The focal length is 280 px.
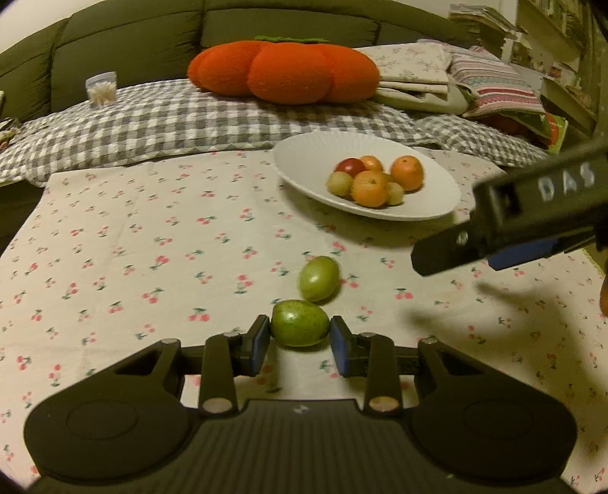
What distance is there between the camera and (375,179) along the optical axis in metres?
0.250

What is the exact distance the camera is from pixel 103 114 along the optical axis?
1.125 ft

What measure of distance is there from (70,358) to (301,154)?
309mm

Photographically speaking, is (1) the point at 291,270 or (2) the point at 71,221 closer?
(1) the point at 291,270

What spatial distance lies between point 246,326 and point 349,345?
8.8 cm

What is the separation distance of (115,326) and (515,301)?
1.071ft

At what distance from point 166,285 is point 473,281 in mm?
256

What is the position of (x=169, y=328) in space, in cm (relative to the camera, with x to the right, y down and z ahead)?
(-8.7, 4.8, 16.9)

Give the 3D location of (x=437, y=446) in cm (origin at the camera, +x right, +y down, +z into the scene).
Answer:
(2.8, 3.9, 4.3)

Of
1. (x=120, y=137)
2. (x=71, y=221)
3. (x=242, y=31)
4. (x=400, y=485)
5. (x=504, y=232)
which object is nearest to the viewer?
(x=400, y=485)

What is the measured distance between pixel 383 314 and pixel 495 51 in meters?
1.427

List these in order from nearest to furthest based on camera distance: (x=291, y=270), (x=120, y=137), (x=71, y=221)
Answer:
(x=291, y=270)
(x=71, y=221)
(x=120, y=137)

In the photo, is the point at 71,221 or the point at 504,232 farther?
the point at 71,221

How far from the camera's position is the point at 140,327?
0.166 m

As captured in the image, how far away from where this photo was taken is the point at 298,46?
14.36 inches

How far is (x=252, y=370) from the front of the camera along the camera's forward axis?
0.332 feet

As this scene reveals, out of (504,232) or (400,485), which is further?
(504,232)

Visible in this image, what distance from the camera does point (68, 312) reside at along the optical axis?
16.2cm

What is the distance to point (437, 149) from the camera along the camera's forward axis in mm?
427

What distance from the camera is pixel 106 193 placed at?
0.952ft

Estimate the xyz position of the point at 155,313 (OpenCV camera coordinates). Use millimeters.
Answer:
(-101, 40, 177)

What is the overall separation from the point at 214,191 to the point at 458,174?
0.374 m

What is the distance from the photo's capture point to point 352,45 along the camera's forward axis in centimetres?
72.0
